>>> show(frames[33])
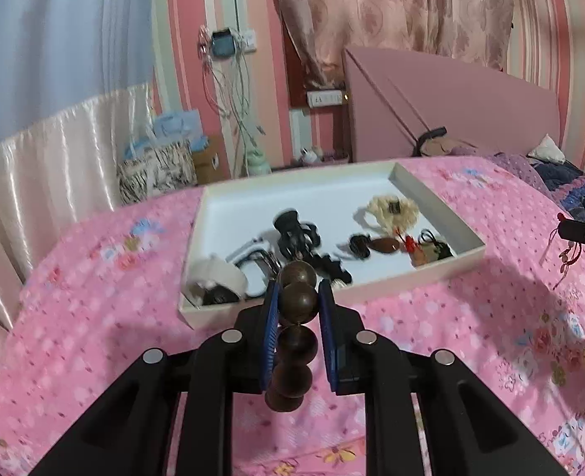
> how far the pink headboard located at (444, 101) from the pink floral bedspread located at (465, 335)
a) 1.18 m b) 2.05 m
a)
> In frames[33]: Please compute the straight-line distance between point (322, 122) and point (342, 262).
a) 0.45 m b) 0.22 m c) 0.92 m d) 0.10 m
c)
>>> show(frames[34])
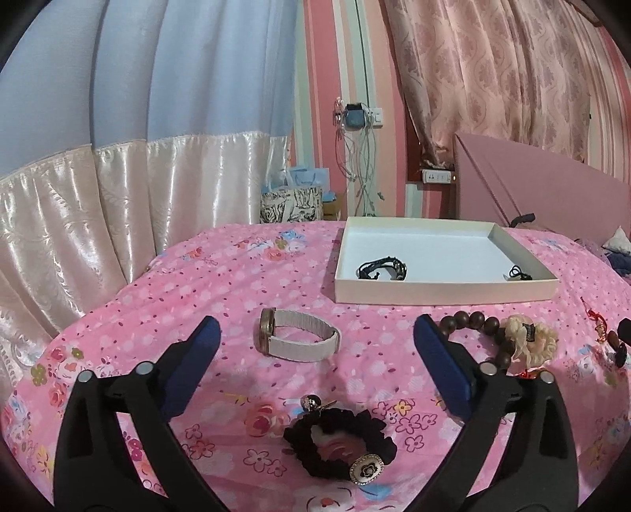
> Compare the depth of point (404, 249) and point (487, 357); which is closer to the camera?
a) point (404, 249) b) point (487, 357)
b)
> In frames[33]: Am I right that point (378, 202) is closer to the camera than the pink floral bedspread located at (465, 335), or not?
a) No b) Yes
a)
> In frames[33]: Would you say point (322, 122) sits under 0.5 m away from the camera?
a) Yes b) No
b)
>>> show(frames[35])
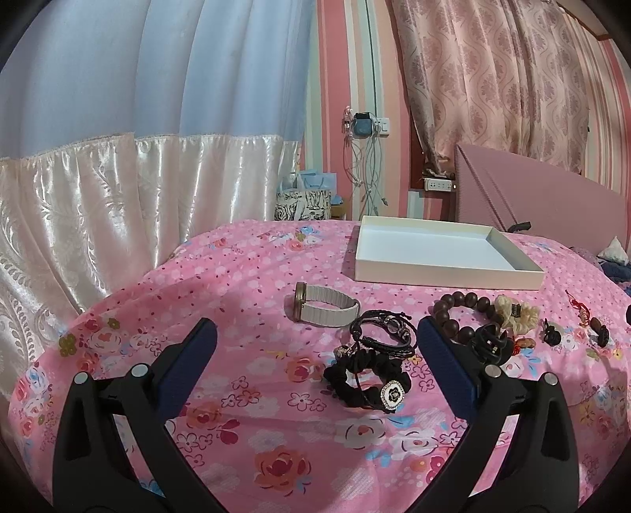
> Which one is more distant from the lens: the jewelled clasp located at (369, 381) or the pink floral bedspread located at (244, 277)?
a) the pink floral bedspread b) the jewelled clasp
a)
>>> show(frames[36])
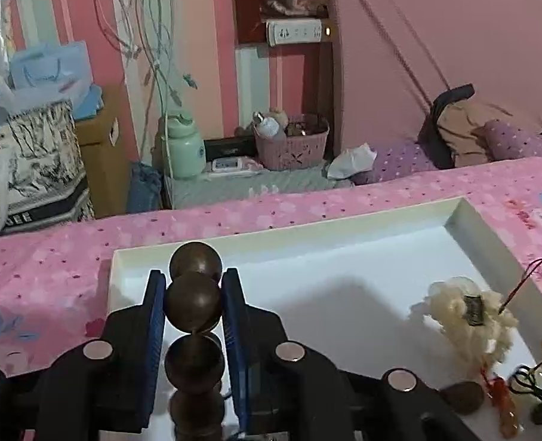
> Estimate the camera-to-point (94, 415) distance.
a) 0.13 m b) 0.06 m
b)
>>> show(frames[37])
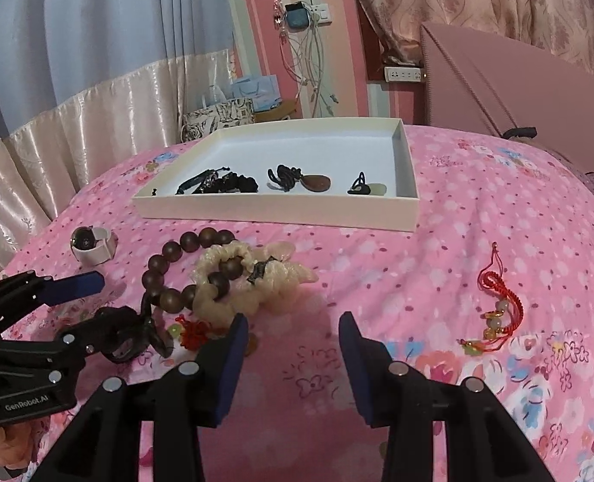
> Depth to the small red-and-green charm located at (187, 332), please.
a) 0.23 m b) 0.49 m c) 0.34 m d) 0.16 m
d)
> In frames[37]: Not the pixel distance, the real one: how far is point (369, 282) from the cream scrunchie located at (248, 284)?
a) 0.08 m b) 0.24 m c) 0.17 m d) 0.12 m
a)
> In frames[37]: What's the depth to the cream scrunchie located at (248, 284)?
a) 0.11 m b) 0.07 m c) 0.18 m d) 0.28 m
c)
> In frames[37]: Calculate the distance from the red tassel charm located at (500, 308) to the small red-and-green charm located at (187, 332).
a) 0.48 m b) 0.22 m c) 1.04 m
b)
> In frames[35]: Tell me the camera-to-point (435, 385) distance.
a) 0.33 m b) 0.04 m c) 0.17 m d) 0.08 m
c)
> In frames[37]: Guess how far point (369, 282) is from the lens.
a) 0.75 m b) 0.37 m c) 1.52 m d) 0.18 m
d)
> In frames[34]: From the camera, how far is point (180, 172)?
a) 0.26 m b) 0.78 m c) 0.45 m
c)
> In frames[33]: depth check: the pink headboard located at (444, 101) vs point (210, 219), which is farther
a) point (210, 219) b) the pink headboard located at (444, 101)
b)
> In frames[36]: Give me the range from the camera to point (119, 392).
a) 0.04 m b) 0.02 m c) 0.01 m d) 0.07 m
d)
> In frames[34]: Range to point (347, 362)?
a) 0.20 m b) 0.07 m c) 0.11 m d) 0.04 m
a)
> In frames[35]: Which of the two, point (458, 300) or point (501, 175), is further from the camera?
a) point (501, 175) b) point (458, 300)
a)
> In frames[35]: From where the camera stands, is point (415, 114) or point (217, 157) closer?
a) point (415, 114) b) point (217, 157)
b)
